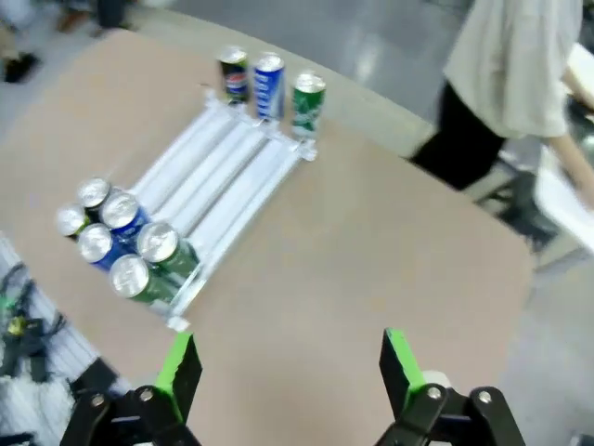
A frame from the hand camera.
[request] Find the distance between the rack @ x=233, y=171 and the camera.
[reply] Somewhere near 57.1 cm.
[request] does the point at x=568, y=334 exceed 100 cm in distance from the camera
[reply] Yes
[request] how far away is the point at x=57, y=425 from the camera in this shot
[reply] About 51.7 cm from the camera.
